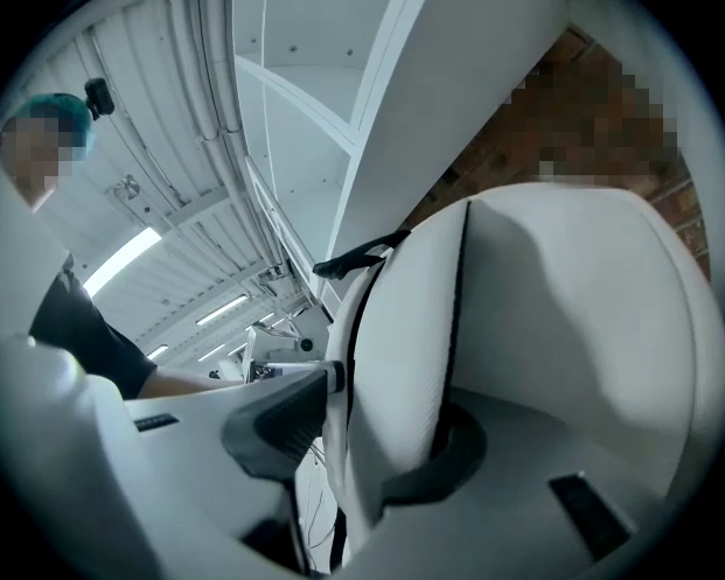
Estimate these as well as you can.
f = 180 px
(1) Which has more distance from the camera: the surface at 214,238 or the surface at 403,162?
[A] the surface at 214,238
[B] the surface at 403,162
Solution: [A]
(2) Report the depth value at the surface at 349,149.
[A] 15.9cm
[B] 31.3cm
[C] 61.5cm
[D] 121.1cm
Solution: [A]
(3) What is the distance between the surface at 349,149 and the surface at 403,162, measured point to point?
[A] 8.5cm
[B] 15.2cm
[C] 4.8cm
Solution: [A]
(4) Estimate the camera's range to the surface at 427,203.
[A] 44.8cm
[B] 13.8cm
[C] 24.9cm
Solution: [A]
